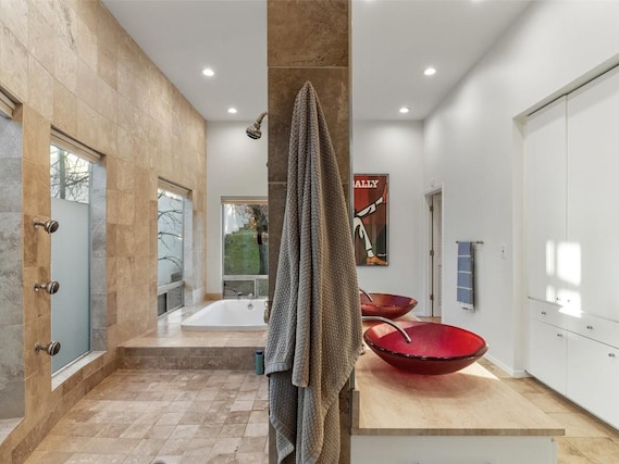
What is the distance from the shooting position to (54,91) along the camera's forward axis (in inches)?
78.8

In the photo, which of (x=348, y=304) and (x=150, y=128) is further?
(x=150, y=128)

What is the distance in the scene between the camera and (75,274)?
94.5 inches

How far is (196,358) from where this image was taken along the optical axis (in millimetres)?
2789

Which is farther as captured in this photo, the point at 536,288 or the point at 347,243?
the point at 536,288

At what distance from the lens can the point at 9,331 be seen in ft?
5.58

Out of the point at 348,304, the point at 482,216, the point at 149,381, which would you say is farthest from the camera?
the point at 482,216

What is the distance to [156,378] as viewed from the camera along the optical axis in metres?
2.63

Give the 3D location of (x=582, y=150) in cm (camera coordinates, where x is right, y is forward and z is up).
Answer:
(179, 207, 54)

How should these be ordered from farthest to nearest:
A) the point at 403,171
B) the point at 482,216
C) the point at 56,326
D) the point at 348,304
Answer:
1. the point at 403,171
2. the point at 482,216
3. the point at 56,326
4. the point at 348,304

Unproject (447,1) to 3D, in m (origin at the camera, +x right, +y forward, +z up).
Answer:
(1.05, 2.41, 1.74)

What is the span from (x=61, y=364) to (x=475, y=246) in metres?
3.60

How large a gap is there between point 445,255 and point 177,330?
321 centimetres

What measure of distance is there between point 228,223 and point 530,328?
394 cm

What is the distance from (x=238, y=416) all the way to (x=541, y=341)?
2.27 metres

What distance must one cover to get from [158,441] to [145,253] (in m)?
1.82

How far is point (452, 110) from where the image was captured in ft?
12.5

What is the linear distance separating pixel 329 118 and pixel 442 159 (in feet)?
11.9

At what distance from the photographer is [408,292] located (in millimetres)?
4867

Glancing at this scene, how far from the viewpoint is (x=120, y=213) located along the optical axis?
2.77m

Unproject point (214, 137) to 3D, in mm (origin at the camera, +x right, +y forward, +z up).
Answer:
(-1413, 4905, 1419)

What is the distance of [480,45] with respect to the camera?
2930 millimetres

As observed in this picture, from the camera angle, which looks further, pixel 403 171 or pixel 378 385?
pixel 403 171
